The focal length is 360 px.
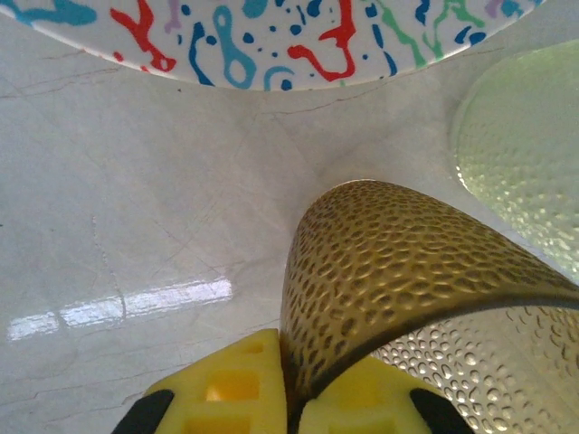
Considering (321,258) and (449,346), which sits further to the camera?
(449,346)

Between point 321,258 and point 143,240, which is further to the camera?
point 143,240

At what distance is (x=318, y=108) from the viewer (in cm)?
12.1

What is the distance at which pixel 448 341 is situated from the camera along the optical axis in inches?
4.44

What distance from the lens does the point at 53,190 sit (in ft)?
0.385

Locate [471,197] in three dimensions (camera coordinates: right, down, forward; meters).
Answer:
(0.077, -0.009, 0.146)

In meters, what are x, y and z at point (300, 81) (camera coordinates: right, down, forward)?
(0.004, -0.037, 0.095)

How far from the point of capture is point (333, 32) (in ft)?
0.312

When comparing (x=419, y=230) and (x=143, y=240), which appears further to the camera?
(x=143, y=240)

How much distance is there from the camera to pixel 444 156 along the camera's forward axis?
137mm

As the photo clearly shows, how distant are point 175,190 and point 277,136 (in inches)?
1.58

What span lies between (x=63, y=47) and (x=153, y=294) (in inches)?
3.49

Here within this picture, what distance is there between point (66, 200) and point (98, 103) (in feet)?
0.115

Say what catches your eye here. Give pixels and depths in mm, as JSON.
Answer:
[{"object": "amber cup", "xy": [407, 272], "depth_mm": 65}, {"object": "pale-green cup", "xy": [525, 154], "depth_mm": 100}]

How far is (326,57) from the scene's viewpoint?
0.096 m

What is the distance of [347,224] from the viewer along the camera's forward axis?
92 mm

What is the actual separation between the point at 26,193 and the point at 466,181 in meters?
0.156

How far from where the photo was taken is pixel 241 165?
12.5 cm
